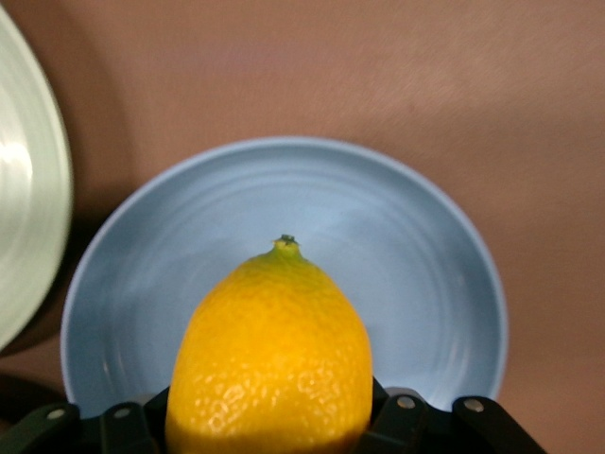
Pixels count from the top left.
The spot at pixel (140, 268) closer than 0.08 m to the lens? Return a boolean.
false
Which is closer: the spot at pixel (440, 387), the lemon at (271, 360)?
the lemon at (271, 360)
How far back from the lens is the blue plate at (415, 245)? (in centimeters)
16.5 cm
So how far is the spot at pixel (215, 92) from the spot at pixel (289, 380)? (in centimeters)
12.6 cm
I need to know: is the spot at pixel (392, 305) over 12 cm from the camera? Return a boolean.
true
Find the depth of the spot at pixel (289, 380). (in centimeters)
8.5 cm
